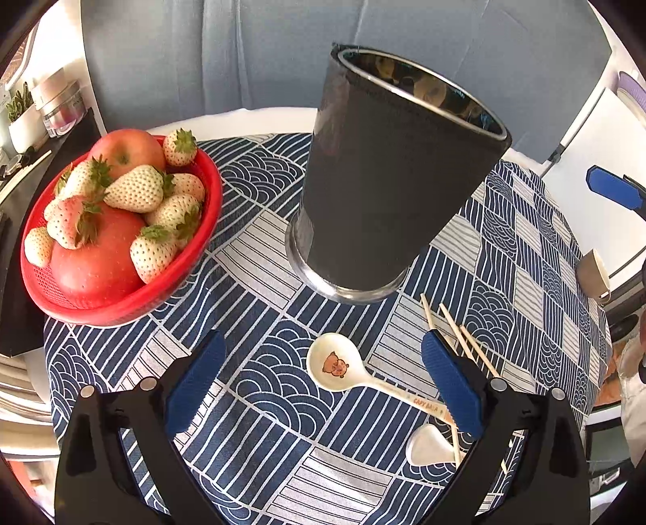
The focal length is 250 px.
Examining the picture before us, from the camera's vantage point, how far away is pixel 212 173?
16.6cm

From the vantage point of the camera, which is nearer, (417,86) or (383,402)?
(417,86)

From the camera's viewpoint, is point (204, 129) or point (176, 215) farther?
point (204, 129)

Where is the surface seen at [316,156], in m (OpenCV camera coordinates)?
(-0.003, -0.058, 0.126)

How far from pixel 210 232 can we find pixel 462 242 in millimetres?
269

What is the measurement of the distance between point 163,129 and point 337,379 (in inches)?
15.67

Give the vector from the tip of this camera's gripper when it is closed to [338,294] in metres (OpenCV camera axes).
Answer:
(0.014, -0.010, 0.068)

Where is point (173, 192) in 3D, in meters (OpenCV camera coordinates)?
(-0.101, -0.048, 0.143)

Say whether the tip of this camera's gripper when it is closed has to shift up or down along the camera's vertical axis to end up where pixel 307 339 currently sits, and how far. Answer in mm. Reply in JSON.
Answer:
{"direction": "down", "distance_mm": 23}

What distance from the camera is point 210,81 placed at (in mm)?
248

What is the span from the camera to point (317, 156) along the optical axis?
12.5 cm

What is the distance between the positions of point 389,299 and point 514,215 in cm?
31.8

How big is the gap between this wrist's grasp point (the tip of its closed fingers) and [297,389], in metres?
0.066

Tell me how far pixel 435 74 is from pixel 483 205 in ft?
0.864

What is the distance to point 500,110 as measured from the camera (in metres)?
0.364

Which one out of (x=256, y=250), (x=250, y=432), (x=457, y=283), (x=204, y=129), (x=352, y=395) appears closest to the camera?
(x=250, y=432)

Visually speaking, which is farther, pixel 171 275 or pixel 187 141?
pixel 187 141

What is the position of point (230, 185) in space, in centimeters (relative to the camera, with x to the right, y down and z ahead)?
(-9.4, -7.9, 23.5)

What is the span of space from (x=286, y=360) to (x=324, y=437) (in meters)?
0.065

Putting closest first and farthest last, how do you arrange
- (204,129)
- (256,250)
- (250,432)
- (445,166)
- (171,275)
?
(445,166)
(171,275)
(250,432)
(256,250)
(204,129)

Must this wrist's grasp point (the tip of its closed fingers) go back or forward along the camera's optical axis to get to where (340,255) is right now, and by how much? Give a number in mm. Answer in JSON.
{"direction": "forward", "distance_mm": 33}

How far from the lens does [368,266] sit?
16.5cm

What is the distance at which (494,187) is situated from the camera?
0.354 m

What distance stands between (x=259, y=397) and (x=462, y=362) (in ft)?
0.443

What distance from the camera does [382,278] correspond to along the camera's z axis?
18.6cm

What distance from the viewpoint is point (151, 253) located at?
0.107 meters

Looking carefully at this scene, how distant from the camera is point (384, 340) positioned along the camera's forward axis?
19.2 centimetres
